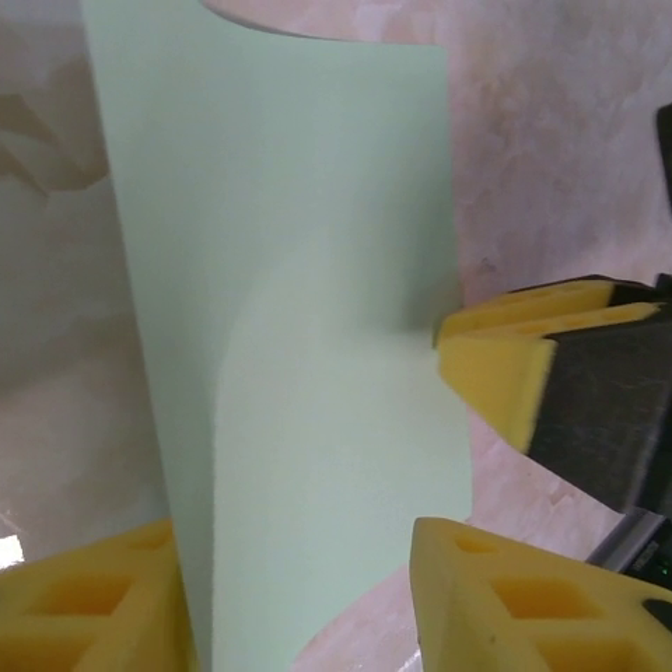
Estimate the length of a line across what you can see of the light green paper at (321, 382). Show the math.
Actual size ≈ 19.1 cm
Edges: (264, 34), (357, 595)
Size in the image = sqrt((357 - 264)^2 + (595 - 34)^2) = 569 px
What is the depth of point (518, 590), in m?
0.070
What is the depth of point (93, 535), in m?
0.137
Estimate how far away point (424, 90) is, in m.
0.188
